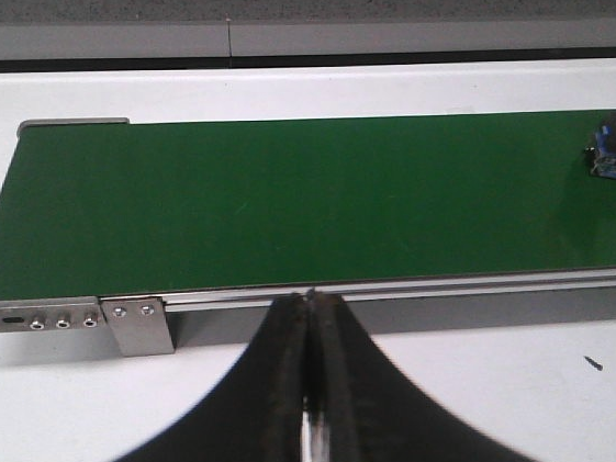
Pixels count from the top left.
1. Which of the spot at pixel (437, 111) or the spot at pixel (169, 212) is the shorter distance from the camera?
the spot at pixel (169, 212)
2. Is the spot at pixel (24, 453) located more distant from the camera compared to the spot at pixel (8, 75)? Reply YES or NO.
NO
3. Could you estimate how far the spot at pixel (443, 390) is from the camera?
367 millimeters
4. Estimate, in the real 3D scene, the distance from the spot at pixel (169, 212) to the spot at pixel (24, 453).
165 millimeters
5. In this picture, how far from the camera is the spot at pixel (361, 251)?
345 millimeters
